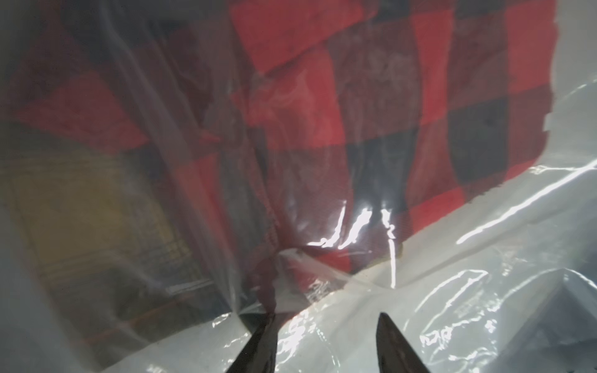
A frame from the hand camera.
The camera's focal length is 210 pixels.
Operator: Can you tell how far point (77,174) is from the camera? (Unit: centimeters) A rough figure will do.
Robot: 8
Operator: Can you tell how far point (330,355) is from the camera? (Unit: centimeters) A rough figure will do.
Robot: 15
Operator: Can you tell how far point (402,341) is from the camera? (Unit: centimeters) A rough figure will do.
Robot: 7
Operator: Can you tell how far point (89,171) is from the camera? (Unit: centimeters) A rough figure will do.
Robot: 8
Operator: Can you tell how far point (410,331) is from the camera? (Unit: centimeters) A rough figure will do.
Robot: 17
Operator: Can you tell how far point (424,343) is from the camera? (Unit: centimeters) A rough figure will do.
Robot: 18
